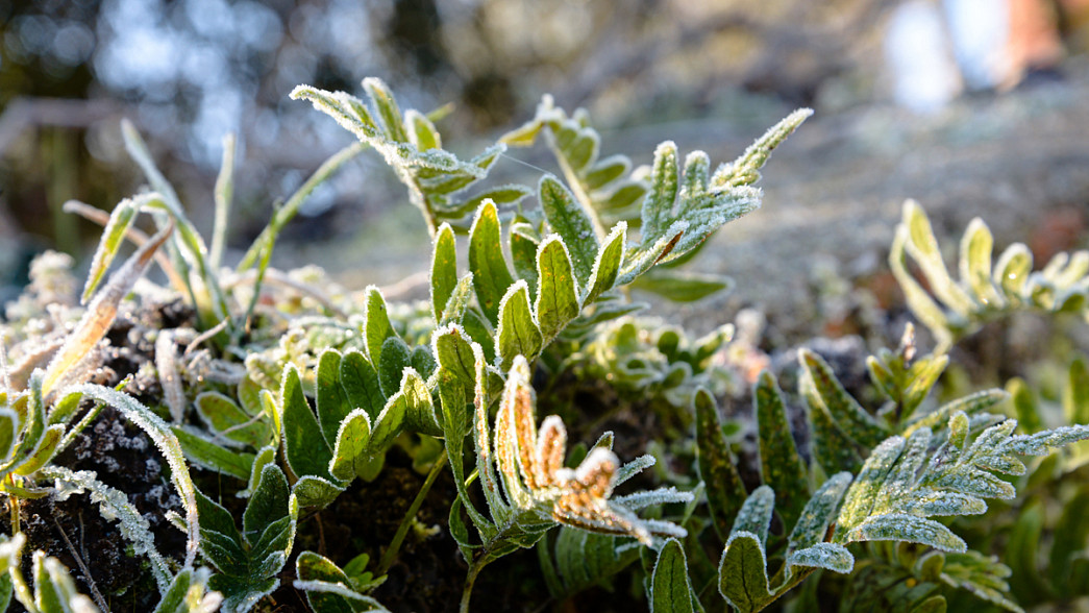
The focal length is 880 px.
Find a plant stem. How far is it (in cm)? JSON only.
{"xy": [411, 515], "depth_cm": 17.7}
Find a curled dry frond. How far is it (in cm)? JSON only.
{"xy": [561, 483], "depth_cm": 13.3}
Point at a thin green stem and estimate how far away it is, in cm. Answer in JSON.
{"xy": [222, 201], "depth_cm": 24.7}
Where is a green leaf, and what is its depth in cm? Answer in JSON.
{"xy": [778, 450], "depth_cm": 20.6}
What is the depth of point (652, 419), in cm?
26.2
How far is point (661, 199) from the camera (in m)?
0.183
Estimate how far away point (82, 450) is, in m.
0.180
